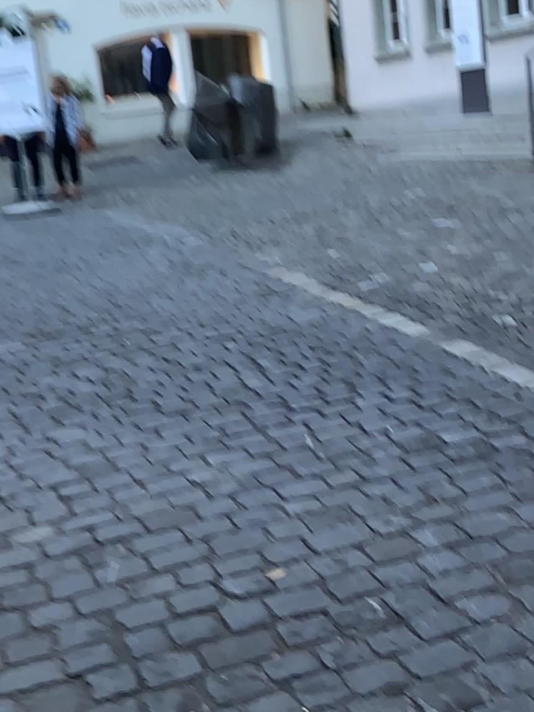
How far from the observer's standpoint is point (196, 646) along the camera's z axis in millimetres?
2351

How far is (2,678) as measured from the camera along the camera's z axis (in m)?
2.29

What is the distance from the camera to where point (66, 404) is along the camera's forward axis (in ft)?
13.2

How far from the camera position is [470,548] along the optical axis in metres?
2.69

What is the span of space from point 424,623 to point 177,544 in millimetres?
765

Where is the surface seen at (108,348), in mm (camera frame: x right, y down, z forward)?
(-757, -33, 4714)

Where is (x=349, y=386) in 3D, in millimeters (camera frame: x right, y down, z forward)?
(328, 118, 3955)

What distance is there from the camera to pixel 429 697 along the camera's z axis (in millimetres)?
2122

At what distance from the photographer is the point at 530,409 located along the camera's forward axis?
3582mm

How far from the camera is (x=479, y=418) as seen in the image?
3.53 metres

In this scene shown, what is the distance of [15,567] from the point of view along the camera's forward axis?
277 cm

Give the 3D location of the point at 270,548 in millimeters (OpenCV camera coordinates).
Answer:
(10, 524, 2763)

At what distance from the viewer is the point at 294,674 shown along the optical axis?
87.8 inches
